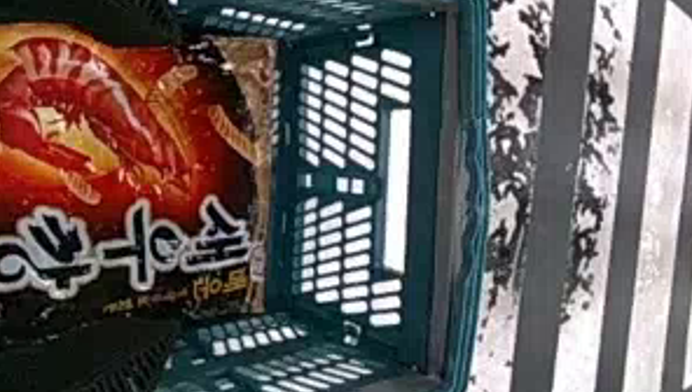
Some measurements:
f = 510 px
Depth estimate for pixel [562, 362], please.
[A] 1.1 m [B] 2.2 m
B
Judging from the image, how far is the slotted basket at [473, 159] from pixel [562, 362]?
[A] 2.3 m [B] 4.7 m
A
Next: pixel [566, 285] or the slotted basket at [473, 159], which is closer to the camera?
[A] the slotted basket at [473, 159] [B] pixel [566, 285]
A
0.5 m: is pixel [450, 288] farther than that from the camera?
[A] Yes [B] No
B
